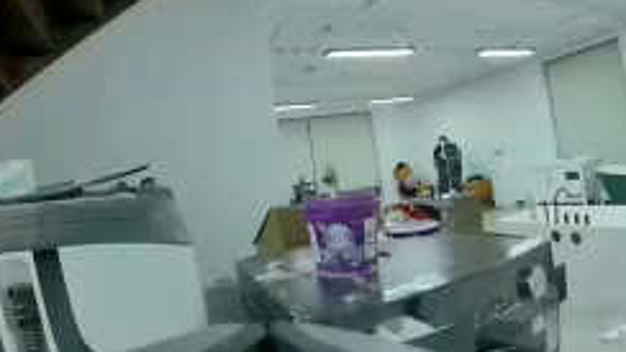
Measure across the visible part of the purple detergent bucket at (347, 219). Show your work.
Physical size ≈ 13.2 cm
Opposite edges: (311, 233), (375, 233)
Size in pixels = 375 − 311 = 64 px
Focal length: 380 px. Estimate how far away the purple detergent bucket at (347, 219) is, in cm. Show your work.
Depth = focal length × physical size / size in pixels = 380 × 13.2 / 64 = 78.4 cm
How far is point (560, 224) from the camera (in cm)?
273.4
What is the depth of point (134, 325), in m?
0.57
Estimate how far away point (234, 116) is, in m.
2.00
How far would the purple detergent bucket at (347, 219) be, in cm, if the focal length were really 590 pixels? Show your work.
Depth = focal length × physical size / size in pixels = 590 × 13.2 / 64 = 121.7 cm
